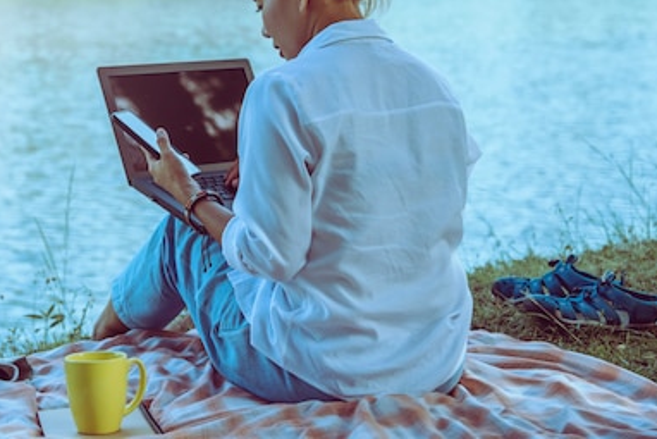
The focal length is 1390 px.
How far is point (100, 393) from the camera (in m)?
2.033
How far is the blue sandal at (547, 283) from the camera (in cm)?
283.4
